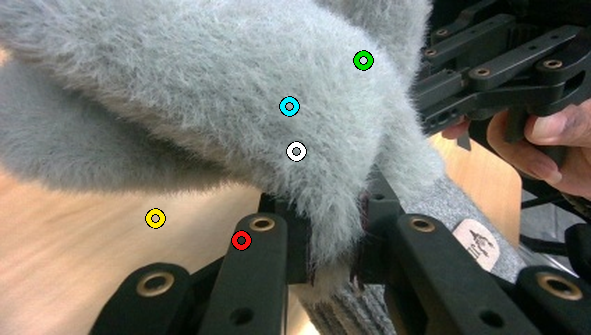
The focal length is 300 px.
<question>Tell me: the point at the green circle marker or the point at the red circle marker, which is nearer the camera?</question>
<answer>The point at the red circle marker.</answer>
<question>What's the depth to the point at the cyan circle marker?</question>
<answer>The point at the cyan circle marker sits about 3.1 inches away.</answer>
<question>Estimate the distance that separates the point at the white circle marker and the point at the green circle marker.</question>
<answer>Roughly 1.3 inches.</answer>
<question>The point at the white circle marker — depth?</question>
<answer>Its depth is about 3.1 inches.</answer>
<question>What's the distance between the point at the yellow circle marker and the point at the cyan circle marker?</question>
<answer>Estimated: 7.6 inches.</answer>
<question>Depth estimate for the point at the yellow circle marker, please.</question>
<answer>It's roughly 9.1 inches from the lens.</answer>
